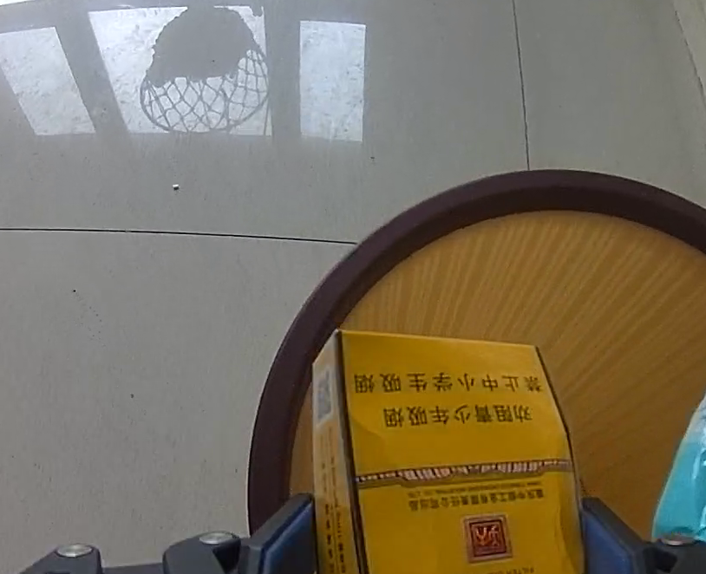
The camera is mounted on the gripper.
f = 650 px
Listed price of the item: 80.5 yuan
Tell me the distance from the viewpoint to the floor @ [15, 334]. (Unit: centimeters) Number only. 48.9
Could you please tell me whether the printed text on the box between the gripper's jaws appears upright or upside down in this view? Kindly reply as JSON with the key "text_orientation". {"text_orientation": "upside down"}
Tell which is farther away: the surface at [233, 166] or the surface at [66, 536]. surface at [233, 166]
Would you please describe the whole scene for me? A yellow cigarette box with Chinese text sits between the jaws of a gripper, above a round, yellowish-brown surface with a dark rim. Around it is a pale tiled floor that reflects bright windows and a net-like shape, and part of a turquoise item shows at the right edge.
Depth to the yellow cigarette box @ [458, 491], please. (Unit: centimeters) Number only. 12.8
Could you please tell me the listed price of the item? The listed price of the item is 80.5 yuan.
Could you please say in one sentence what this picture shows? The picture shows a gripper at a yellow cigarette box over a round surface with a dark rim, with a glossy tiled floor around it.
